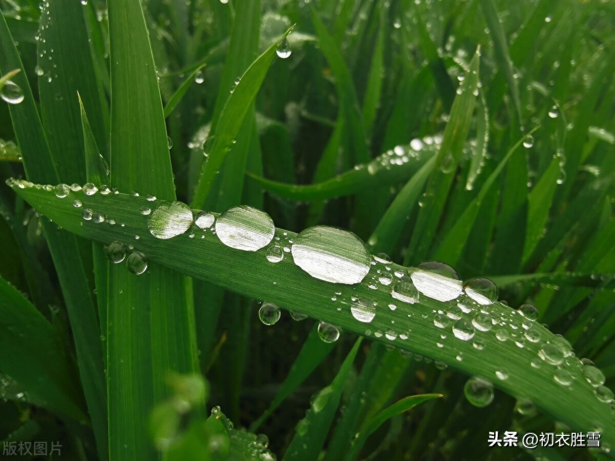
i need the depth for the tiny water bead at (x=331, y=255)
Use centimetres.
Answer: About 5.3 centimetres.
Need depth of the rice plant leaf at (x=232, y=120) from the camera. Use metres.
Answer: About 0.064 metres.
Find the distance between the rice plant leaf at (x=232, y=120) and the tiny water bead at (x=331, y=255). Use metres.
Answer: About 0.021 metres.
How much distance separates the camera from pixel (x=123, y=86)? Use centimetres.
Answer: About 5.2 centimetres.
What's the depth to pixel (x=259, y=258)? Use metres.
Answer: About 0.051 metres.
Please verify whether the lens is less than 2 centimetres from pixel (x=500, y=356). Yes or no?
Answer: No.
